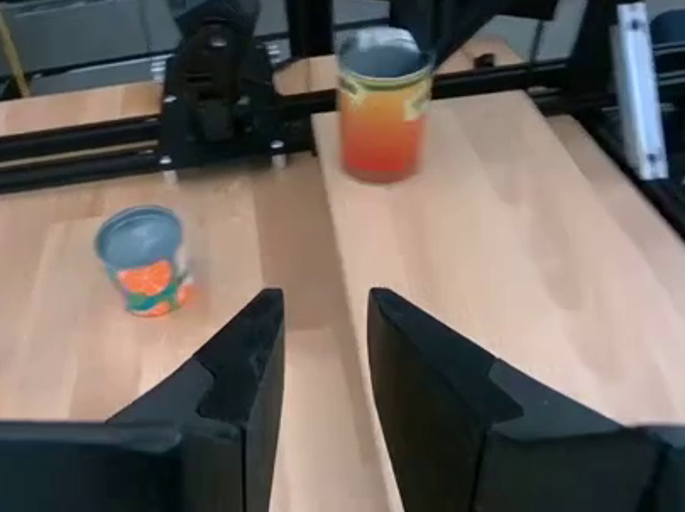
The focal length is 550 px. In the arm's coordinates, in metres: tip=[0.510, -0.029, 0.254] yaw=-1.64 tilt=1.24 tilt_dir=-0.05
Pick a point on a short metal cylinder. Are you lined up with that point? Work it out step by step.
Short metal cylinder: pixel (384, 107)
Where the gripper would land if it went straight down: below the image
Gap right in the image ≈ 0.060 m
Gap up in the image ≈ 0.270 m
Image right, in the arm's axes = (cos(yaw), sin(yaw)) = (cos(-1.64), sin(-1.64)) = (-0.069, -0.998)
Image up, in the arm's axes = (-sin(yaw), cos(yaw)) = (0.998, -0.069)
Move = gap right · image right + gap up · image up = 0.060 · (-0.069, -0.998) + 0.270 · (0.998, -0.069) = (0.265, -0.079) m
Goal = tip + move = (0.510, -0.029) + (0.265, -0.079) = (0.775, -0.108) m
Length of the move = √(0.265² + (-0.079)²) = 0.277 m
Lined up (within 0.02 m)? 0.277 ≥ 0.02, so no
